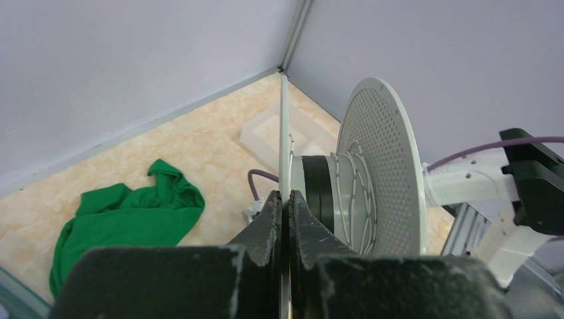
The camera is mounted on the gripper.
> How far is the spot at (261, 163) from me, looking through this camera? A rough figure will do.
714mm
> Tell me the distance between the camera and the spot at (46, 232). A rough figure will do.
484mm
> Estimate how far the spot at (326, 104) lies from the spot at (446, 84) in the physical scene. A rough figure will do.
373mm
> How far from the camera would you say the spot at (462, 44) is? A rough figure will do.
670mm
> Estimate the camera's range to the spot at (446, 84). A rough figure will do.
732mm
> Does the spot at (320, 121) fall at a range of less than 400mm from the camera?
no
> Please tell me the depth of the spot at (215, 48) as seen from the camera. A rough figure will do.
710mm
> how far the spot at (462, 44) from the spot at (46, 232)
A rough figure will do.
933mm
